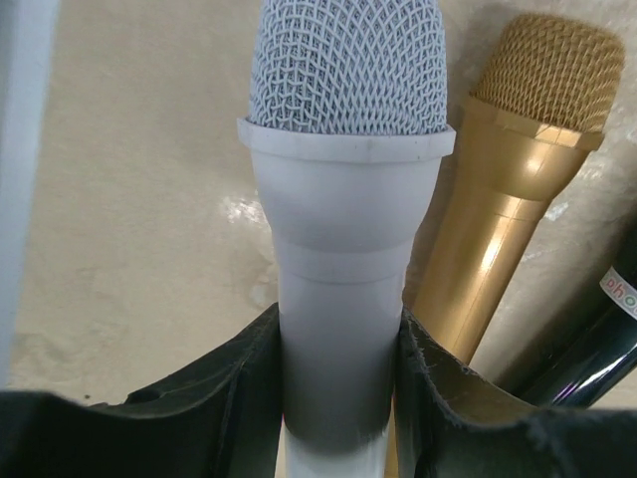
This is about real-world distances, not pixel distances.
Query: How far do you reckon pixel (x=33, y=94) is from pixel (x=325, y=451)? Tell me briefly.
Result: About 7.1 inches apart.
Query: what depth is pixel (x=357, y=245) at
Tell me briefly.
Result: 3.6 inches, roughly.
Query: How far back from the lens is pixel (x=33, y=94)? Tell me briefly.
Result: It's about 7.3 inches away.
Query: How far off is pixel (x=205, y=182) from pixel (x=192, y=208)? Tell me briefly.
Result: They're about 0.6 inches apart.
